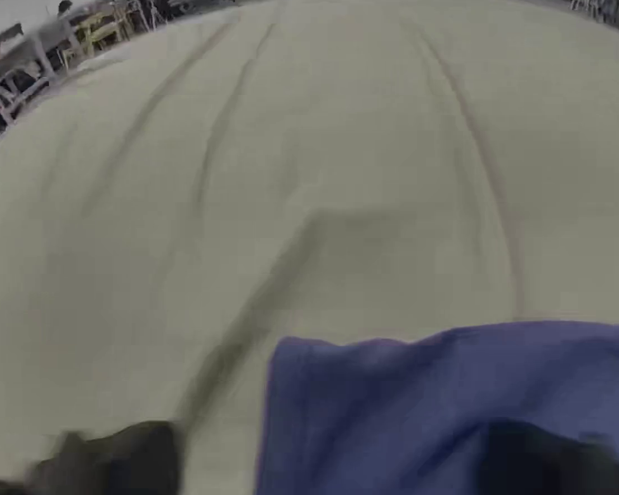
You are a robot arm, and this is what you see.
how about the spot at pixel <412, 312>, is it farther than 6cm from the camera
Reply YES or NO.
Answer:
YES
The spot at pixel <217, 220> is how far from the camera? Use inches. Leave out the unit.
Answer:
7.4
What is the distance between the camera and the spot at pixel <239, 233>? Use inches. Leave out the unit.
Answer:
7.0
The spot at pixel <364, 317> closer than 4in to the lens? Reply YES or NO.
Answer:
NO
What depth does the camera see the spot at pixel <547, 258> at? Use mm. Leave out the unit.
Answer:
137
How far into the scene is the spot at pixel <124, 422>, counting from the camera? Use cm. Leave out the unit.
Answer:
11.8
